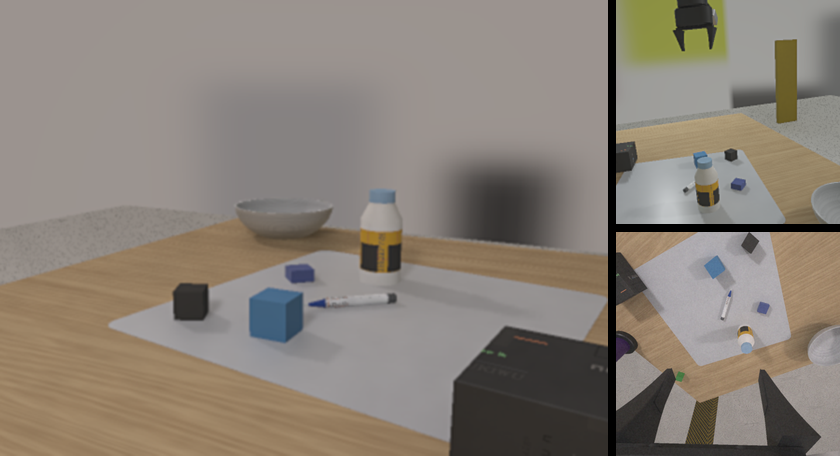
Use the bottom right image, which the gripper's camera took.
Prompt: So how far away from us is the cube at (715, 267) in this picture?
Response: Approximately 32.6 cm

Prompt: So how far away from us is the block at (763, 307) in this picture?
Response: Approximately 39.5 cm

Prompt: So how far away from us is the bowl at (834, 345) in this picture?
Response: Approximately 46.8 cm

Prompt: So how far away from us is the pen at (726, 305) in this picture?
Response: Approximately 40.2 cm

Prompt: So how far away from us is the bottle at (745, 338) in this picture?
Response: Approximately 38.0 cm

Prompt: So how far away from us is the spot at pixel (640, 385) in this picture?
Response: Approximately 203.9 cm

